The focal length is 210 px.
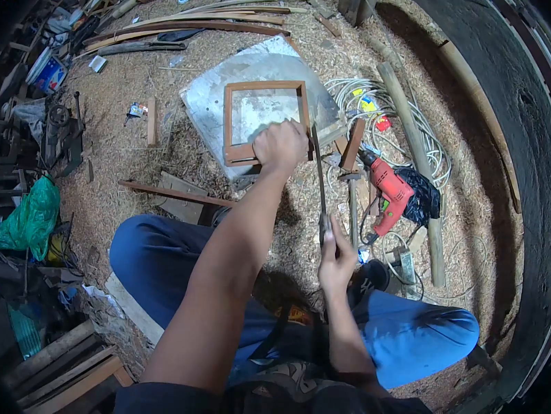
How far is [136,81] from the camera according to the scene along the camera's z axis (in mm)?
705

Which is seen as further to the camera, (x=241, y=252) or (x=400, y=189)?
(x=400, y=189)

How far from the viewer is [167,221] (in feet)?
1.116

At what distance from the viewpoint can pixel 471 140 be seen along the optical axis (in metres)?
0.477

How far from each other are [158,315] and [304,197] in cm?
51.2

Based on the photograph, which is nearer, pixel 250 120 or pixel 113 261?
pixel 113 261

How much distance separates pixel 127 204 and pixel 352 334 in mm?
867

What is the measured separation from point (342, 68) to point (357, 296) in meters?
0.775

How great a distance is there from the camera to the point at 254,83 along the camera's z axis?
1.405 feet

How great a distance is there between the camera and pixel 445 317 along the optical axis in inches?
11.64

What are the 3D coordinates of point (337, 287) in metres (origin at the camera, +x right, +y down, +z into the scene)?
(0.110, 0.144, 0.351)

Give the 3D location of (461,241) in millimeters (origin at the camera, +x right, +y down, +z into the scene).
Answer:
(707, 127, 569)

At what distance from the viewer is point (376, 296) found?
55.4cm

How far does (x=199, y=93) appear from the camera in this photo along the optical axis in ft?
1.486

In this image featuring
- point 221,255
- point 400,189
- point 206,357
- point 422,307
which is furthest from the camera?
point 400,189

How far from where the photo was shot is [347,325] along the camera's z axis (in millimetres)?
343

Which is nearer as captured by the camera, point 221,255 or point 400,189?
point 221,255

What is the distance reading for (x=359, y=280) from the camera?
2.085 ft

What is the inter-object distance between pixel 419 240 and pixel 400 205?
183 millimetres

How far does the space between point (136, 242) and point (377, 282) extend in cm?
69.3

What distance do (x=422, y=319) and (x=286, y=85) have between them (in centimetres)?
61.2

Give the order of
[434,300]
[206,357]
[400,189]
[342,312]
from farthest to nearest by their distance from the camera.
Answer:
[434,300]
[400,189]
[342,312]
[206,357]

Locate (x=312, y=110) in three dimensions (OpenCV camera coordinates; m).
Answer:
(0.085, -0.225, 0.454)
